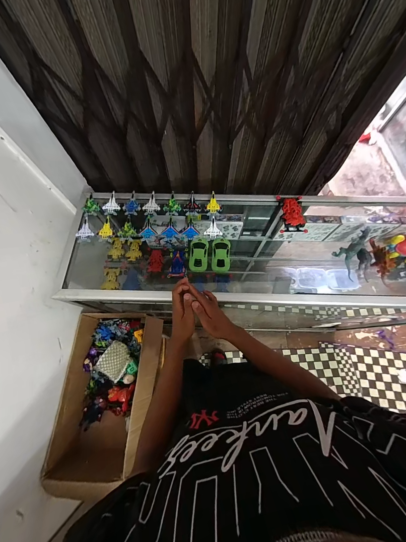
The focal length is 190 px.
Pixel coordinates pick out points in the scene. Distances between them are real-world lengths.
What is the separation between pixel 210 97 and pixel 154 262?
610 millimetres

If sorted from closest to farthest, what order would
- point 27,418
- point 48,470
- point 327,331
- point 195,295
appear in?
point 195,295, point 27,418, point 48,470, point 327,331

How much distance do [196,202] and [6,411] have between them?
819 millimetres

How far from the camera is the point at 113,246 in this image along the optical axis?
87.8 cm

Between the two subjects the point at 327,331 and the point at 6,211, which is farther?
the point at 327,331

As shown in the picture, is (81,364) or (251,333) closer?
(81,364)

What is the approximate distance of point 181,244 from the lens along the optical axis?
868mm

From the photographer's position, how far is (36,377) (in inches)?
24.42

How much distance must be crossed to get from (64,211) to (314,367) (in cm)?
185.5

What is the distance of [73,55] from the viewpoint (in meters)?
0.578

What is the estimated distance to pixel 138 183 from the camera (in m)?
0.931

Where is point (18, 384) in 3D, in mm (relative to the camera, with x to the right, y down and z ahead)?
(-536, 330, 567)

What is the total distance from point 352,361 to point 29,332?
1.995m

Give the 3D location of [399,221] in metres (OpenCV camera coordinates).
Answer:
(0.809, -0.203, 0.802)

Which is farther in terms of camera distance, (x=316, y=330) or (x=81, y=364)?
(x=316, y=330)

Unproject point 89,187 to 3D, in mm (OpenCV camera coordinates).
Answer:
(-493, -360, 843)

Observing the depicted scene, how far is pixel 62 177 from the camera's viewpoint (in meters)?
0.683

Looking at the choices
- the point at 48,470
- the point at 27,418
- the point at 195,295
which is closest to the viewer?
the point at 195,295

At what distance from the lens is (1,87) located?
47.7 centimetres

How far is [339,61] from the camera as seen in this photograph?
52.2 cm

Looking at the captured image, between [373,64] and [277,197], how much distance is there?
0.414 m

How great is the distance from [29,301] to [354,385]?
2.004 metres

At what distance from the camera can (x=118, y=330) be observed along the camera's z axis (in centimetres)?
91.0
